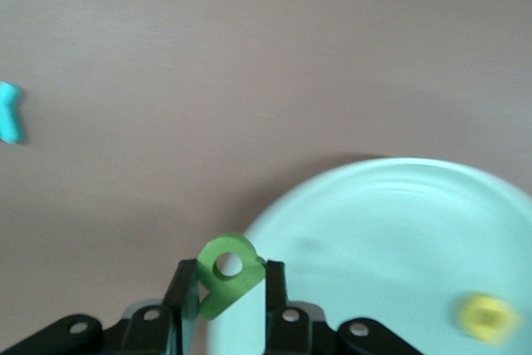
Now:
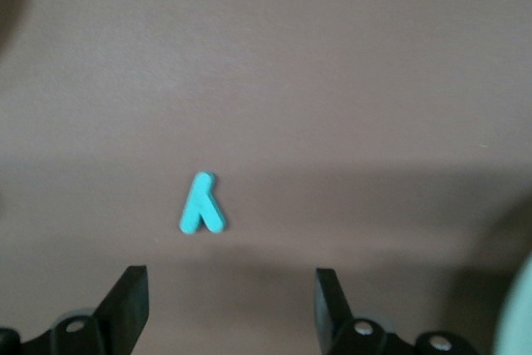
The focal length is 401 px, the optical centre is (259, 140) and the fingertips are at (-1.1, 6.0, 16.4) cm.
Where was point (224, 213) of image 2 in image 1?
[23, 128]
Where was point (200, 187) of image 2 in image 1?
[1, 97]
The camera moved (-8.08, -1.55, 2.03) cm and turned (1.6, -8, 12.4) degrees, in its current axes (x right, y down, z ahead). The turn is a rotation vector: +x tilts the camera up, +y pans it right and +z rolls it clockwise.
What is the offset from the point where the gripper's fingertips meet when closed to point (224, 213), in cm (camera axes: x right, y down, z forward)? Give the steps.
In image 1: (23, 128)
Lens distortion: small
Without the rotation = (23, 128) rotated by (-1.6, 8, -12.4) degrees = (96, 181)
Shift in x = 96 - 224 = -128 px
Pixels from centre = 96 - 259 = -163 px
Depth = (focal length × move right - pixels from centre × move ahead) / shift = (401 × (-8.08) - (-163) × 2.03) / (-128) = (-3240.08 - (-330.89)) / (-128) = -2909.19 / (-128) = 22.7 cm
Right of the camera = (x - centre x) × depth / focal length = (224 - 259) × 22.7 / 401 = -2.0 cm
Down from the camera = (y - centre y) × depth / focal length = (213 - 140) × 22.7 / 401 = 4.1 cm
From the fingertips = (right, down, depth) - fingertips = (-2.0, 4.1, 22.7) - (-1.1, 6.0, 16.4) = (-0.9, -1.9, 6.3) cm
Between the fingers? no
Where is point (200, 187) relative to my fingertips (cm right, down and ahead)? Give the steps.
In image 1: (1, 97)
Lens distortion: small
Without the rotation = (1, 97) rotated by (-1.6, 8, -12.4) degrees = (72, 157)
Shift in x = 72 - 200 = -128 px
Pixels from centre = 72 - 259 = -187 px
Depth = (focal length × move right - pixels from centre × move ahead) / shift = (401 × (-8.08) - (-187) × 2.03) / (-128) = (-3240.08 - (-379.61)) / (-128) = -2860.47 / (-128) = 22.3 cm
Right of the camera = (x - centre x) × depth / focal length = (200 - 259) × 22.3 / 401 = -3.3 cm
Down from the camera = (y - centre y) × depth / focal length = (187 - 140) × 22.3 / 401 = 2.6 cm
From the fingertips = (right, down, depth) - fingertips = (-3.3, 2.6, 22.3) - (-1.1, 6.0, 16.4) = (-2.2, -3.4, 5.9) cm
Between the fingers? no
